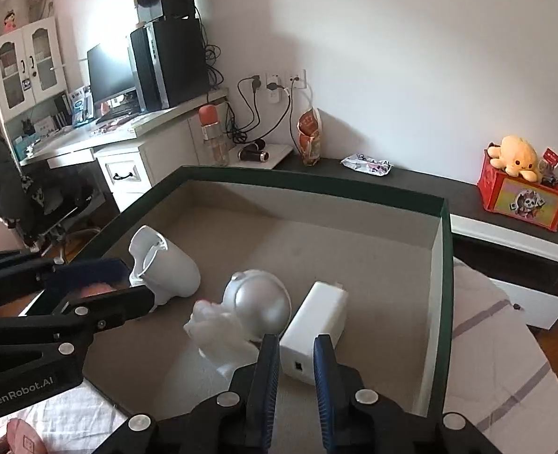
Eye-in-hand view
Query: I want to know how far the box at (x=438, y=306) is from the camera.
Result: 15.0 centimeters
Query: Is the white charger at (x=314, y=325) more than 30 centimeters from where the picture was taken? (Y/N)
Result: N
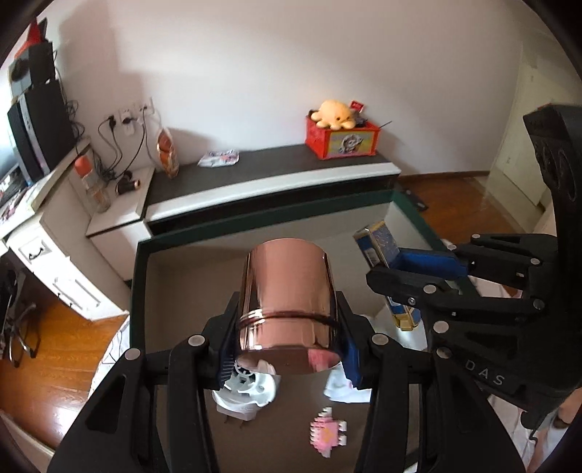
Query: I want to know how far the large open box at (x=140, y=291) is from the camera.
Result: 15.3 centimeters
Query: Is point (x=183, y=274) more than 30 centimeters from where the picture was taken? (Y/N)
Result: N
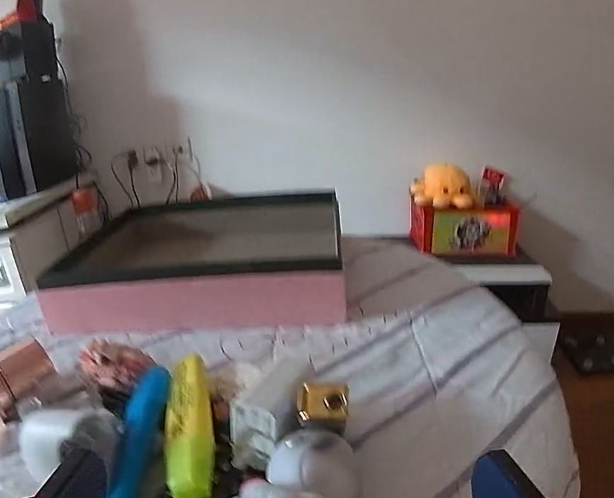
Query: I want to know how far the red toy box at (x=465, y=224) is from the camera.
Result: 126.3 centimeters
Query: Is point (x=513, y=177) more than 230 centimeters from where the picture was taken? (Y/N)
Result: N
